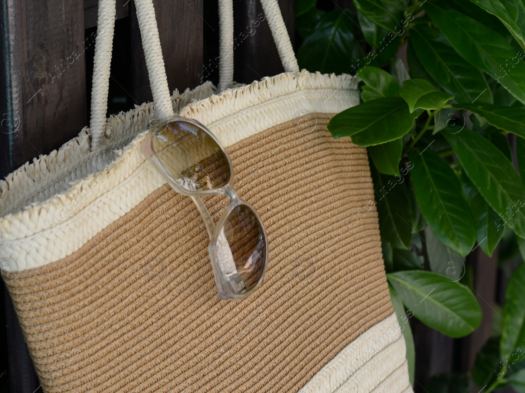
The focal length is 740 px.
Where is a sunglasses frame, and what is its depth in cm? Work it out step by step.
Pixel: (202, 208)
Endpoints: (163, 119), (252, 292)
Span in the image = √((252 − 163)² + (292 − 119)²) = 195 px
Actual span ≈ 13.1 cm
Distance from the camera = focal length × actual span ÷ span in the image = 740 × 13.1 ÷ 195 = 49.7 cm
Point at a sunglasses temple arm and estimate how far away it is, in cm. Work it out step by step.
Pixel: (204, 215)
Endpoints: (195, 196), (213, 234)
Span in the image = √((213 − 195)² + (234 − 196)²) = 42 px
Actual span ≈ 2.9 cm
Distance from the camera = focal length × actual span ÷ span in the image = 740 × 2.9 ÷ 42 = 51.1 cm
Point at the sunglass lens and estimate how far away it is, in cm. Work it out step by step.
Pixel: (242, 249)
Endpoints: (240, 293), (242, 205)
Span in the image = √((242 − 240)² + (293 − 205)²) = 88 px
Actual span ≈ 6.1 cm
Distance from the camera = focal length × actual span ÷ span in the image = 740 × 6.1 ÷ 88 = 51.3 cm
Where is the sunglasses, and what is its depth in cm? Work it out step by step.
Pixel: (211, 178)
Endpoints: (168, 118), (255, 289)
Span in the image = √((255 − 168)² + (289 − 118)²) = 192 px
Actual span ≈ 13.1 cm
Distance from the camera = focal length × actual span ÷ span in the image = 740 × 13.1 ÷ 192 = 50.5 cm
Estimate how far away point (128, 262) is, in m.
0.487
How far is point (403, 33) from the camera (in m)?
0.718
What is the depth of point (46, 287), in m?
0.457
